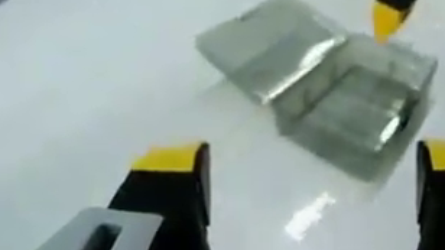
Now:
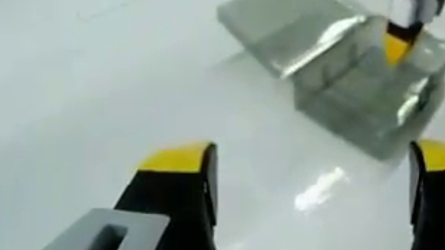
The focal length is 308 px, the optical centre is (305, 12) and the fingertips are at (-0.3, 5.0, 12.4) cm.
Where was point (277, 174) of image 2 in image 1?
[264, 198]
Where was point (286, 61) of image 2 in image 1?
[267, 87]
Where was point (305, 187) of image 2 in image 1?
[293, 210]
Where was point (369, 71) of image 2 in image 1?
[351, 90]
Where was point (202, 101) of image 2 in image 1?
[187, 131]
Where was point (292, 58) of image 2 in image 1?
[273, 84]
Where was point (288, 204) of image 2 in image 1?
[277, 227]
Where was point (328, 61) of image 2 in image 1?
[309, 84]
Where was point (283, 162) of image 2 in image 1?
[270, 187]
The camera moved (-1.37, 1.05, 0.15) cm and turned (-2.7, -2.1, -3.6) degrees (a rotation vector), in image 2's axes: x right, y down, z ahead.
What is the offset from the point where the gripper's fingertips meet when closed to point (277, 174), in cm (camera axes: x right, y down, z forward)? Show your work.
Match in image 1: (264, 198)
Lens distortion: too large to triangulate
Estimated depth ≈ 24.0 cm
Right of the camera ≈ -2.5 cm
Down from the camera ≈ 14.1 cm
Offset = (right, down, depth) - fingertips = (-2.5, 14.1, 24.0) - (-0.3, 5.0, 12.4) = (-2.2, 9.1, 11.6) cm
Would closing now pinch that exact spot? no
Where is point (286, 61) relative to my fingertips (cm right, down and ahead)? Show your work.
Match in image 1: (267, 87)
Lens distortion: too large to triangulate
Estimated depth ≈ 31.8 cm
Right of the camera = (x - centre x) * depth / focal length = (286 - 305) * 31.8 / 308 = -2.0 cm
Down from the camera = (y - centre y) * depth / focal length = (61 - 12) * 31.8 / 308 = 5.1 cm
Offset = (right, down, depth) - fingertips = (-2.0, 5.1, 31.8) - (-0.3, 5.0, 12.4) = (-1.7, 0.1, 19.4) cm
Would closing now pinch that exact spot? no
